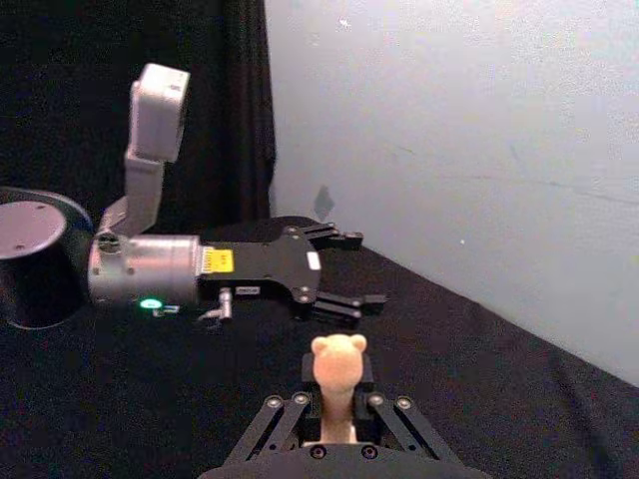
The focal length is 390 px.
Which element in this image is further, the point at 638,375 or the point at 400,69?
the point at 400,69

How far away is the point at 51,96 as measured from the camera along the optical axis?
2.419ft

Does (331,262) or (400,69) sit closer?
(400,69)

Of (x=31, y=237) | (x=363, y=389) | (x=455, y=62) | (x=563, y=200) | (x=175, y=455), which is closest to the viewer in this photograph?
(x=363, y=389)

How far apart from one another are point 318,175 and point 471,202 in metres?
0.363

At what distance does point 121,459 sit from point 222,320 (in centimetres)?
13.1

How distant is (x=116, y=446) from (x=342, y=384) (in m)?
0.261

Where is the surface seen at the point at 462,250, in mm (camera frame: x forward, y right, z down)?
(541, 201, 15)

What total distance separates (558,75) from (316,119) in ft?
1.484

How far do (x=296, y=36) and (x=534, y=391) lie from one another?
2.373ft

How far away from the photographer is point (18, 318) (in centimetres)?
27.9

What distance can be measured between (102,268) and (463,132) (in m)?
0.440

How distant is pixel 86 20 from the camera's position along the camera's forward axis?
728 millimetres

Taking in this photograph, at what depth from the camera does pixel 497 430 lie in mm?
333

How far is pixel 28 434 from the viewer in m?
0.315

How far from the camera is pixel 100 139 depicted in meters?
0.798

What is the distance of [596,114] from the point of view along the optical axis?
37.9 cm

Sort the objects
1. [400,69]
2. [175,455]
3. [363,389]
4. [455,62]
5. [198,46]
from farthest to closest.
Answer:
[198,46] > [400,69] > [455,62] > [175,455] > [363,389]

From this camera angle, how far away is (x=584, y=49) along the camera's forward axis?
1.234 ft

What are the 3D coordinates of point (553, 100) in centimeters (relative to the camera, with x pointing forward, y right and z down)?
(40.8, 24.8, -14.6)

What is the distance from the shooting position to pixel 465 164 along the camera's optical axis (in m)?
0.512

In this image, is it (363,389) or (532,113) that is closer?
(363,389)

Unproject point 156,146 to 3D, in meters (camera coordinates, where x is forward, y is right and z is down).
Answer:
(0.216, -0.089, -0.052)
